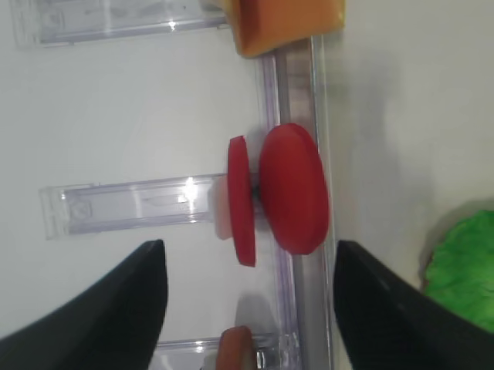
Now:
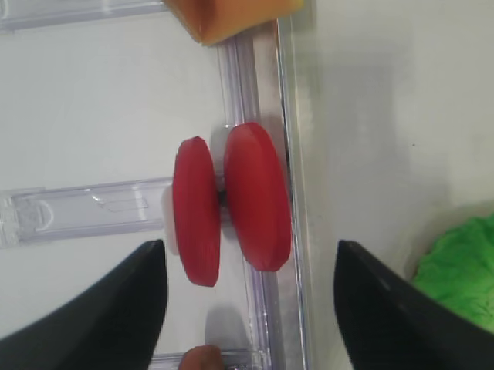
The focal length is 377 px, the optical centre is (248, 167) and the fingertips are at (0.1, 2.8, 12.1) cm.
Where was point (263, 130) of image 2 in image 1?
[303, 129]
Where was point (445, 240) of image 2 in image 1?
[457, 229]
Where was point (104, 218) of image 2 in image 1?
[148, 211]
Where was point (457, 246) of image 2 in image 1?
[467, 235]
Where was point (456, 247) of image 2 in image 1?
[466, 236]
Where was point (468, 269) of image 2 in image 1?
[477, 256]
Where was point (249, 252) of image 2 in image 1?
[286, 237]
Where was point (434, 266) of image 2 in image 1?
[447, 253]
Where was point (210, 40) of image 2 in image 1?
[252, 52]
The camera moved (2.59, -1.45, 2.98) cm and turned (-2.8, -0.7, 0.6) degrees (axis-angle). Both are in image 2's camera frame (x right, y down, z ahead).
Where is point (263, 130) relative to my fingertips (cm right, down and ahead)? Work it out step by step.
Match in image 1: (303, 129)
Lens distortion: small
Without the rotation = (303, 129) rotated by (2.8, 0.7, -0.6) degrees = (308, 110)
Disparity in x = 308 - 263 = 45 px
Pixels from centre = 308 - 248 = 60 px
Depth = (focal length × move right - pixels from centre × move ahead) / disparity = (377 × 2.59 - 60 × 2.98) / 45 = (976.43 - 178.8) / 45 = 797.63 / 45 = 17.7 cm
Right of the camera = (x - centre x) × depth / focal length = (263 - 248) × 17.7 / 377 = 0.7 cm
Down from the camera = (y - centre y) × depth / focal length = (130 - 167) × 17.7 / 377 = -1.7 cm
Offset = (right, down, depth) - fingertips = (0.7, -1.7, 17.7) - (0.1, 2.8, 12.1) = (0.6, -4.5, 5.6) cm
Would the fingertips close on that exact spot? no
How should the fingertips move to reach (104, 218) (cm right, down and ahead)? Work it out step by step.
Match in image 1: (148, 211)
Lens distortion: small
Without the rotation = (148, 211) rotated by (2.8, 0.7, -0.6) degrees = (154, 193)
Disparity in x = 154 - 104 = 50 px
Pixels from centre = 154 - 248 = -94 px
Depth = (focal length × move right - pixels from centre × move ahead) / disparity = (377 × 2.59 - (-94) × 2.98) / 50 = (976.43 - (-280.12)) / 50 = 1256.55 / 50 = 25.1 cm
Right of the camera = (x - centre x) × depth / focal length = (104 - 248) × 25.1 / 377 = -9.6 cm
Down from the camera = (y - centre y) × depth / focal length = (218 - 167) × 25.1 / 377 = 3.4 cm
Offset = (right, down, depth) - fingertips = (-9.6, 3.4, 25.1) - (0.1, 2.8, 12.1) = (-9.7, 0.6, 13.0) cm
Would the fingertips close on that exact spot? no
